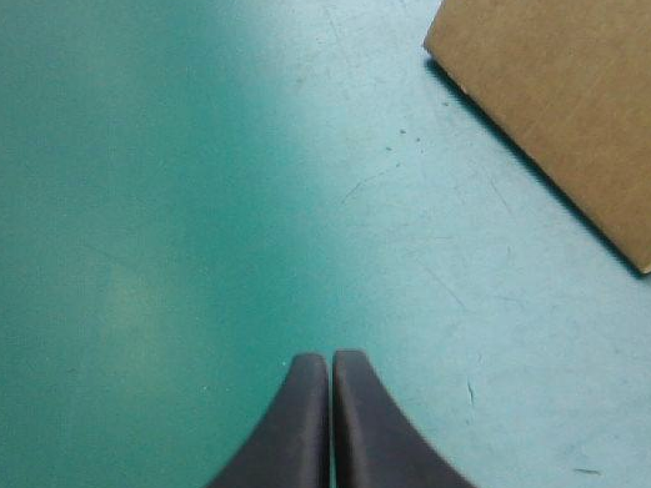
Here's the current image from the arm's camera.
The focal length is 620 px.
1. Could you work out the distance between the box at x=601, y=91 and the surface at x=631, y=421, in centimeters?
13.6 cm
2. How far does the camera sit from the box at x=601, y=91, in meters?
0.264 m
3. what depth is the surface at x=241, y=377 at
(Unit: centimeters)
29.2 cm
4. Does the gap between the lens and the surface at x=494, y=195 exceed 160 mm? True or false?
true
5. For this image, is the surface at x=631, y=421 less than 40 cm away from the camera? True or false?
true
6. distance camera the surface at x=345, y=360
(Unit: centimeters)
11.3 cm
